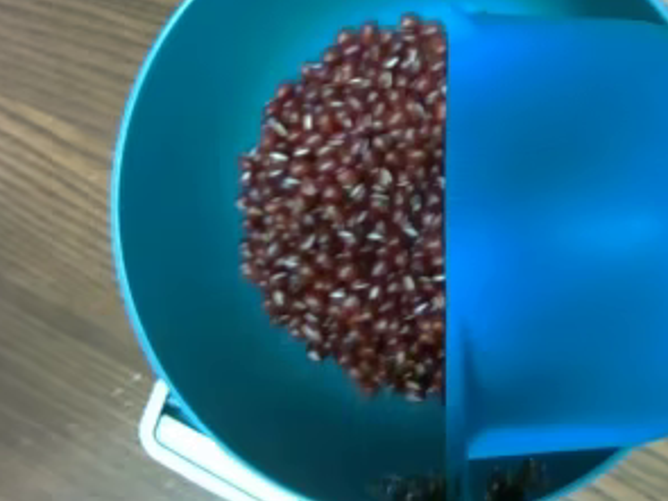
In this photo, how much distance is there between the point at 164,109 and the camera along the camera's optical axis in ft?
0.732

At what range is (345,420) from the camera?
0.798 ft

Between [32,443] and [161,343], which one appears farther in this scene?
[32,443]

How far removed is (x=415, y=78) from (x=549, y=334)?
0.157 metres

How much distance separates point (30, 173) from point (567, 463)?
26.1 centimetres

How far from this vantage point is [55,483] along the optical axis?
0.352 m

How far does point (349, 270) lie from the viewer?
0.791 feet

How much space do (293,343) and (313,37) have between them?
0.331 ft

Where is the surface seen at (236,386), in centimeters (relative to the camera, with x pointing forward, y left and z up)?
(23.3, 2.8, -4.1)

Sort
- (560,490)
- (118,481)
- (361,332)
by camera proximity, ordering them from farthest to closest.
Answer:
(118,481) → (361,332) → (560,490)

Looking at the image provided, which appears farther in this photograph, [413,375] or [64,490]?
[64,490]

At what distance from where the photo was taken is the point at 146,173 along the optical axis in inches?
8.83

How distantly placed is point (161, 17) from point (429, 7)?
133 millimetres

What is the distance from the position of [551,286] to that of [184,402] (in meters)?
0.146

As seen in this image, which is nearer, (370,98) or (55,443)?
(370,98)

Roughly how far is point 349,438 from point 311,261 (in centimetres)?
5.8

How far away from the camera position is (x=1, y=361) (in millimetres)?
356

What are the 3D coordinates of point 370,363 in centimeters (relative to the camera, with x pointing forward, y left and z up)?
(24.7, -1.3, -3.8)

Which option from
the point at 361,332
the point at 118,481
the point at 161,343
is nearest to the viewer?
the point at 161,343

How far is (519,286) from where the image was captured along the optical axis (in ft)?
0.303

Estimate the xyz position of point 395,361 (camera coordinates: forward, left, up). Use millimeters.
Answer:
(244, -21, -37)

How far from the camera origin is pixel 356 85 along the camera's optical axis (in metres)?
0.239

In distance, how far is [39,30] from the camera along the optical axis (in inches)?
13.36
